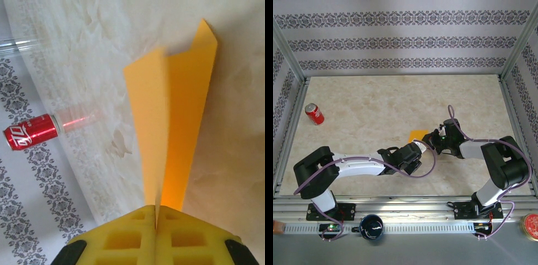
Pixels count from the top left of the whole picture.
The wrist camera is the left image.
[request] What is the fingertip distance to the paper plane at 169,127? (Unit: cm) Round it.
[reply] approx. 4 centimeters
